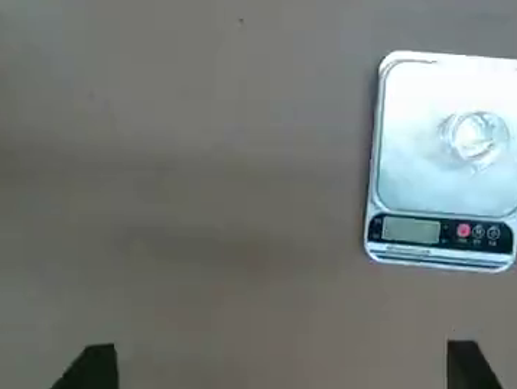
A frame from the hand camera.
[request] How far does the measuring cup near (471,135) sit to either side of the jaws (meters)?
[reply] right 0.149 m
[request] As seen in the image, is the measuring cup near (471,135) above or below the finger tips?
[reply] above
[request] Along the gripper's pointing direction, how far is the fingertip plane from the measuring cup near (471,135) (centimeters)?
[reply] 36.9 cm
